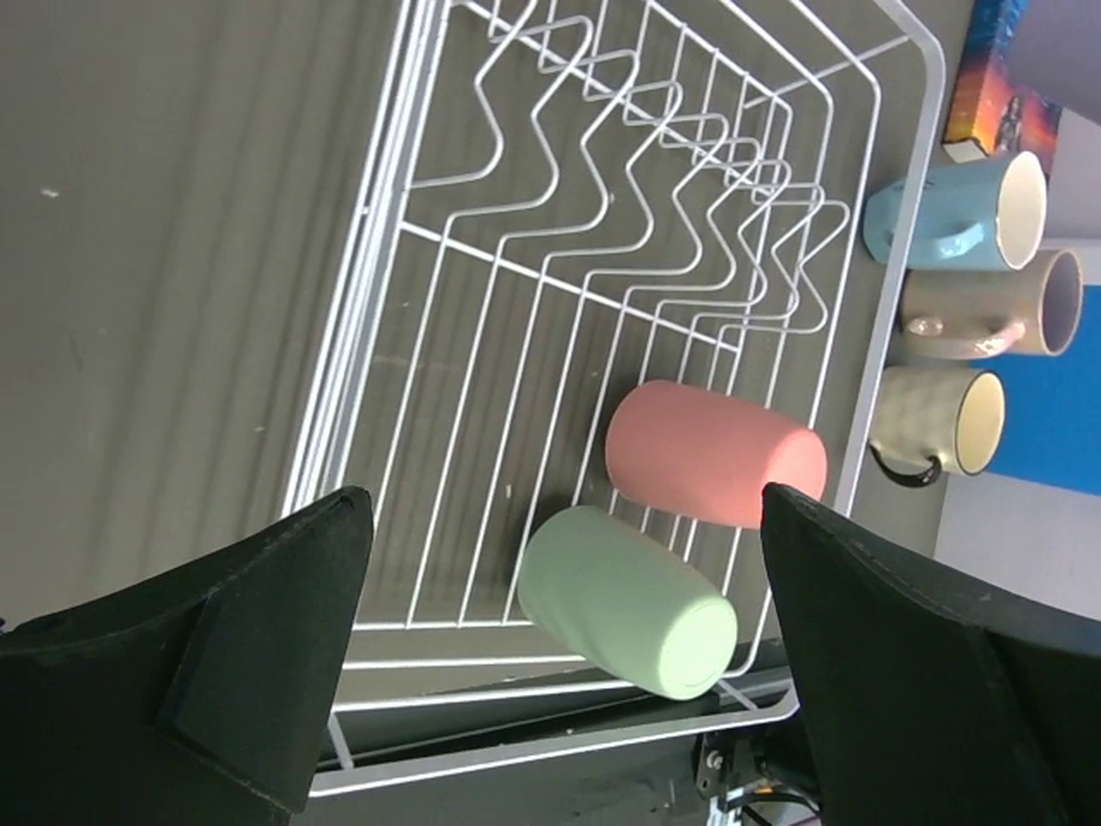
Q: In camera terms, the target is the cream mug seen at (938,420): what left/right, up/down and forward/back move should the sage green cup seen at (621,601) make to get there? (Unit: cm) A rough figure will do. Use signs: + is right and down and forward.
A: [28, -8, 22]
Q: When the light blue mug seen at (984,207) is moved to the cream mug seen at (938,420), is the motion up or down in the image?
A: down
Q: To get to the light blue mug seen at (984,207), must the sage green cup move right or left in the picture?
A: right
